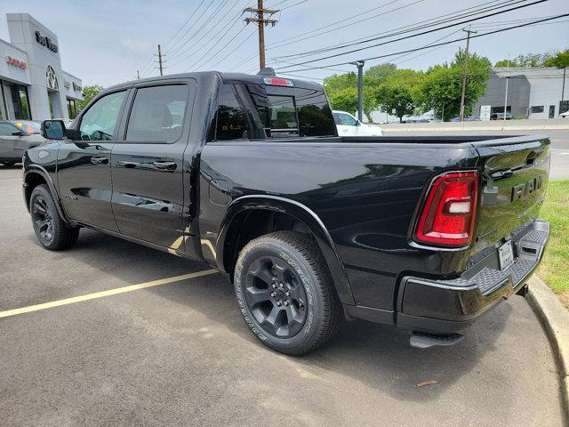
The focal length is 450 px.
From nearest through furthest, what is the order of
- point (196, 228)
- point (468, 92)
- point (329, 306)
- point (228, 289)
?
point (329, 306)
point (196, 228)
point (228, 289)
point (468, 92)

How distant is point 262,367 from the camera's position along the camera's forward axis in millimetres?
2867

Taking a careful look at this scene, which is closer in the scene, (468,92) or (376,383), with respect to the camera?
(376,383)

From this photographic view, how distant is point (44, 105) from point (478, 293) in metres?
36.6

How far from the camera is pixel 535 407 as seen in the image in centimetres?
245

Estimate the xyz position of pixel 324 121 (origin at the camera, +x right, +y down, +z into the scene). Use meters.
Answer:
(0.39, -0.91, 4.44)

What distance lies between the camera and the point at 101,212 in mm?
4316

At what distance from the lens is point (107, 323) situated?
350cm

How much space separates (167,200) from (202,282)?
1166 millimetres

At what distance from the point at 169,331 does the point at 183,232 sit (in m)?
0.75

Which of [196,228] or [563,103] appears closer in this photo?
[196,228]

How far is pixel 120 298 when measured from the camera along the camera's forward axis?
4004mm

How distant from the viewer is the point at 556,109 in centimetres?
7038

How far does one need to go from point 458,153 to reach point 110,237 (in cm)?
509

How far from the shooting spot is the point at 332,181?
2.51 m

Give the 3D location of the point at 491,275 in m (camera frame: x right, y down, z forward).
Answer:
(1.13, 0.34, 2.45)

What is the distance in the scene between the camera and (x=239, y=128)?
350 cm

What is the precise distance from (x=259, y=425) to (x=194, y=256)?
153cm

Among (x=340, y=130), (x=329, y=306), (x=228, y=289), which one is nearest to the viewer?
(x=329, y=306)

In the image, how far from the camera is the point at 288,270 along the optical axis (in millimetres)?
2889

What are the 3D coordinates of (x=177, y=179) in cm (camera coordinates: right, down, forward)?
(-82, -26, 341)

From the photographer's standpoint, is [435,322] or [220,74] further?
[220,74]

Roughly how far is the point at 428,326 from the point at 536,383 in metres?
0.94
